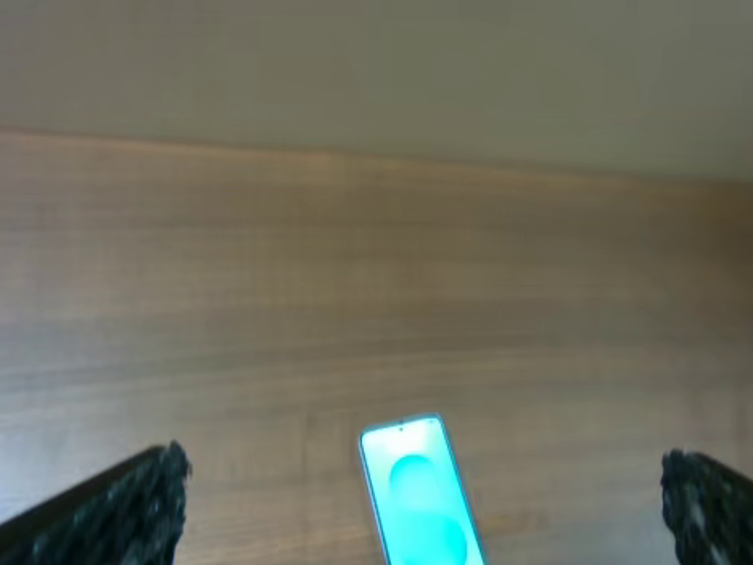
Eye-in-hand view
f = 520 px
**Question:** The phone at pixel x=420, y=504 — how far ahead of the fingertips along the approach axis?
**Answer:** 20.6 centimeters

